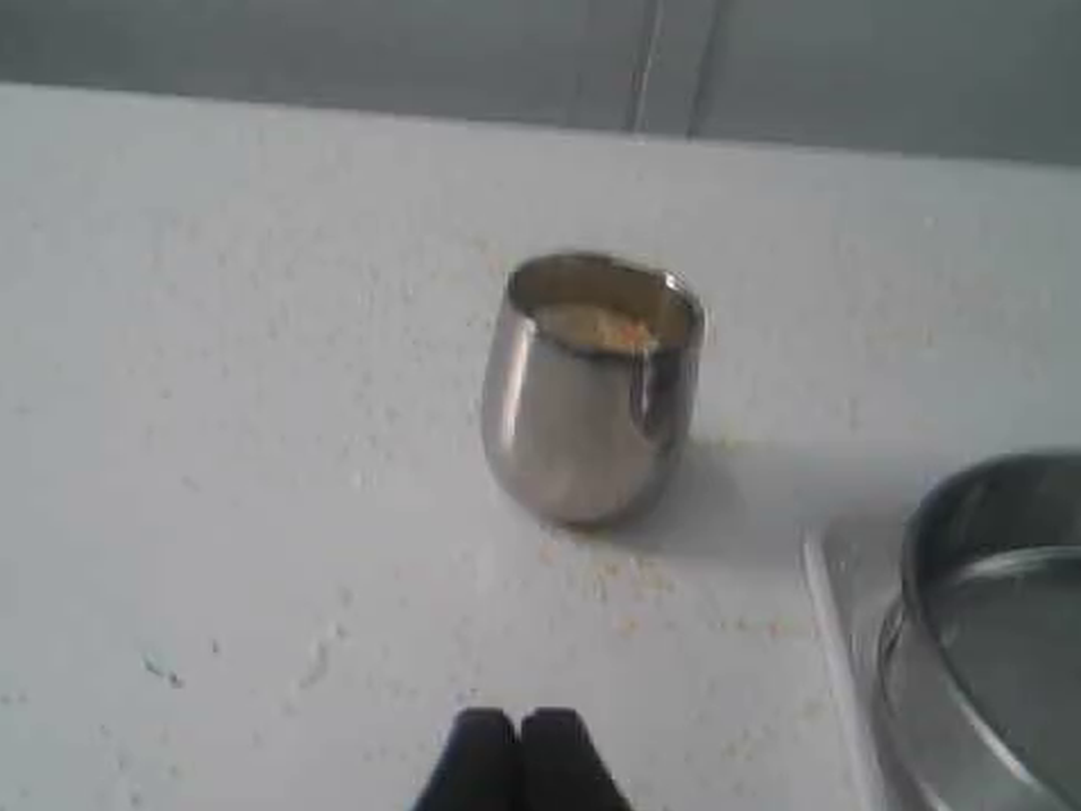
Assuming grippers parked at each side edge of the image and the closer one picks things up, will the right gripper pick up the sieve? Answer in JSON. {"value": "yes"}
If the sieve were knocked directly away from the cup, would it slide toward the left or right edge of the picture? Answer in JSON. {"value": "right"}
